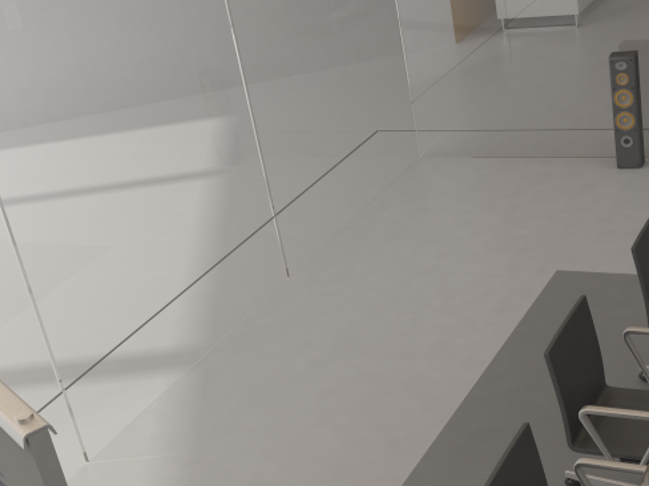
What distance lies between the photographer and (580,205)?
6958mm

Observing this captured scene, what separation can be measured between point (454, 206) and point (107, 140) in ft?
8.62

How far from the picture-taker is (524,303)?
5.97m

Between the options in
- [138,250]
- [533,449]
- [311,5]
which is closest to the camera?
[533,449]

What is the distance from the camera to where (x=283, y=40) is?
664cm

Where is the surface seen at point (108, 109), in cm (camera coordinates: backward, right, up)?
(-539, -98, 60)

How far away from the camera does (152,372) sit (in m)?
5.72

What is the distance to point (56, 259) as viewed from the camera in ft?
16.8

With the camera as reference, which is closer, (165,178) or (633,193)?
(165,178)

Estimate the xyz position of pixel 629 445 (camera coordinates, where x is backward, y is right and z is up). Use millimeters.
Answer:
(-3970, 1036, -688)

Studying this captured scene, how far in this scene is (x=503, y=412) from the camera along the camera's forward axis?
16.7ft

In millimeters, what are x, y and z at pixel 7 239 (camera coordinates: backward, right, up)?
(-4863, -1306, 12)

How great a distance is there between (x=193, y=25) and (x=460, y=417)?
236cm

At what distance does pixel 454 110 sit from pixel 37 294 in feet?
12.3

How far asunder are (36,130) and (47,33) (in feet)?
1.35

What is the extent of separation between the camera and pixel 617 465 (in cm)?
352

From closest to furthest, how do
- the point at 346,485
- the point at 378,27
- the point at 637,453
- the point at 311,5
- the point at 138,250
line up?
the point at 637,453 < the point at 346,485 < the point at 138,250 < the point at 311,5 < the point at 378,27

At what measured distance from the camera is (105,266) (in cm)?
540

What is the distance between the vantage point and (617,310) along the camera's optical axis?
5.71 m

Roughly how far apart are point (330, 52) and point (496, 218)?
1394 millimetres

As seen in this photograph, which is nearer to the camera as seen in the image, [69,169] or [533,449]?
[533,449]

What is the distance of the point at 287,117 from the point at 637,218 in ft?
6.70

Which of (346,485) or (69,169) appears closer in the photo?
(346,485)
